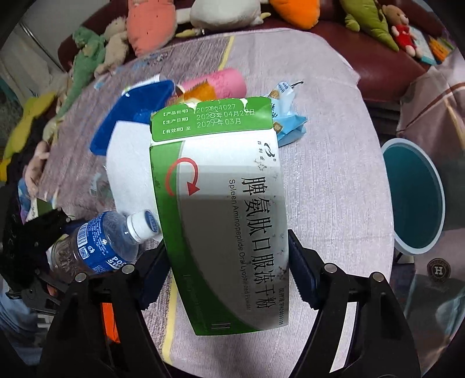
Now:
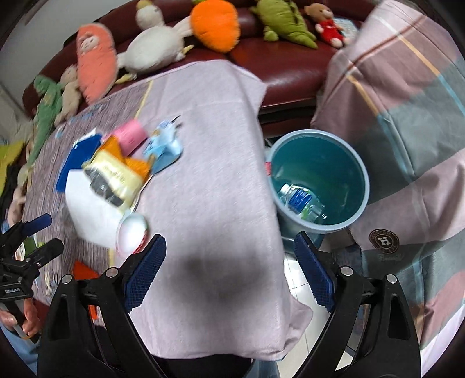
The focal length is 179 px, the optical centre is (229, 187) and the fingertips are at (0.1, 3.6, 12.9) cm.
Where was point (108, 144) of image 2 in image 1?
[200, 92]
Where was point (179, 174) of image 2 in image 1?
[301, 160]
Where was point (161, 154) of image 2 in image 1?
[295, 127]
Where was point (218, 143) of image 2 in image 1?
[348, 133]
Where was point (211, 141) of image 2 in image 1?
[338, 126]
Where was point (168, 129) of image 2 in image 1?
[286, 94]
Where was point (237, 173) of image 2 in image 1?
[371, 178]
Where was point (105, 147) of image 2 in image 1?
[194, 95]
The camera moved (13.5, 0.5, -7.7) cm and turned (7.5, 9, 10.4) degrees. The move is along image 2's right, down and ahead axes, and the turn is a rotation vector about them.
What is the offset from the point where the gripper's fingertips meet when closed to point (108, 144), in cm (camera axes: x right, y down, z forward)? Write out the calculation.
Match in image 1: (200, 92)
Lens distortion: too large to triangulate
Depth by eye ≈ 24.7 cm
Right of the camera ≈ -20.5 cm
Down from the camera ≈ -7.2 cm
Offset = (right, down, depth) − fingertips = (-20.5, -7.2, 24.7) − (0.1, 3.6, 12.9) = (-20.6, -10.8, 11.8) cm
Is that point where the fingertips would close? no
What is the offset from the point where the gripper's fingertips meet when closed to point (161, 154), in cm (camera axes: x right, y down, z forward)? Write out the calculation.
Match in image 1: (295, 127)
Lens distortion: too large to triangulate
Depth by eye ≈ 26.4 cm
Right of the camera ≈ -10.8 cm
Down from the camera ≈ -5.1 cm
Offset = (right, down, depth) − fingertips = (-10.8, -5.1, 26.4) − (0.1, 3.6, 12.9) = (-10.9, -8.7, 13.5) cm
Is that point where the fingertips would close? no
